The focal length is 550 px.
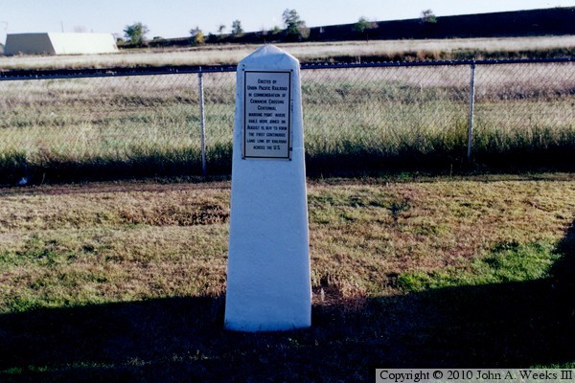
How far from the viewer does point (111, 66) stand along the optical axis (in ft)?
103

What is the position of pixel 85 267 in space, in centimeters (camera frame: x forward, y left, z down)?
(507, 186, 70)

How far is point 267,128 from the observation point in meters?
3.65

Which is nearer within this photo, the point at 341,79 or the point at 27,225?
the point at 27,225

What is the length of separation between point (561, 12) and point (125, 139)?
210 ft

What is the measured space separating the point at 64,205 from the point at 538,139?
6.93 meters

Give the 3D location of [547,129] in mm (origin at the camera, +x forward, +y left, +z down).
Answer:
(8539, -4033, -958)

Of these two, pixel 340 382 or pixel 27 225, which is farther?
pixel 27 225

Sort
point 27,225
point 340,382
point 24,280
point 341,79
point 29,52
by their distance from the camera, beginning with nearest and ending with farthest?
1. point 340,382
2. point 24,280
3. point 27,225
4. point 341,79
5. point 29,52

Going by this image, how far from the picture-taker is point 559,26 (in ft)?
189

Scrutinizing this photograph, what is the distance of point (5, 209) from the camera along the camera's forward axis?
6.87m

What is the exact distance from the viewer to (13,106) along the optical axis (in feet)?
50.5

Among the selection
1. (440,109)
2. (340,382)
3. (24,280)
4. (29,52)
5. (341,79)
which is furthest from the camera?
(29,52)

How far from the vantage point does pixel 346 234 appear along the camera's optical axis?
5.79 m

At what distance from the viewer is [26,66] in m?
32.2

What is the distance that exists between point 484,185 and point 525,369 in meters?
4.36

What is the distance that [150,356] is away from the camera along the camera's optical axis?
3.64 m

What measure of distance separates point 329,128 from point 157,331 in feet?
21.8

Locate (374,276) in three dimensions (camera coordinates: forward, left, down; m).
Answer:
(4.78, -0.75, 0.74)

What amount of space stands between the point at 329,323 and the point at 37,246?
10.9 ft

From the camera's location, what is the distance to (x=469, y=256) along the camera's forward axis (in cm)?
512

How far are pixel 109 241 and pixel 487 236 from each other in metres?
3.89
